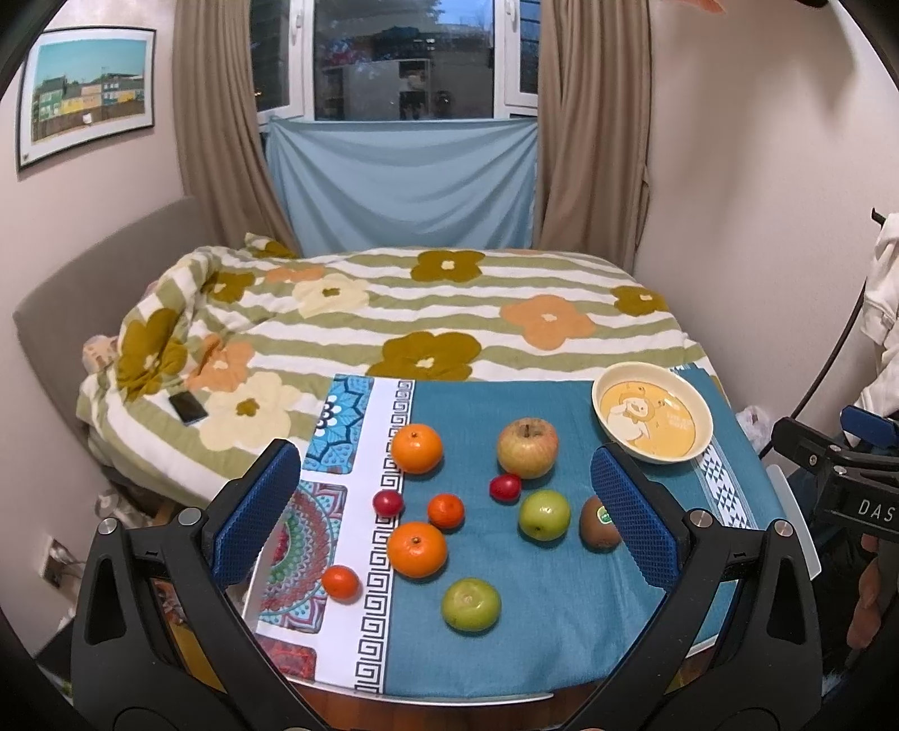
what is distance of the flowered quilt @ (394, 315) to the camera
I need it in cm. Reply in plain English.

The flowered quilt sits about 104.4cm away.

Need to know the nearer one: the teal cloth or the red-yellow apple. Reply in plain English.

The teal cloth is nearer the lens.

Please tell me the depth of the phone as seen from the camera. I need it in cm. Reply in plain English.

The phone sits about 69.7cm away.

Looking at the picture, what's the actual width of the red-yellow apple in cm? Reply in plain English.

It measures about 6.8cm.

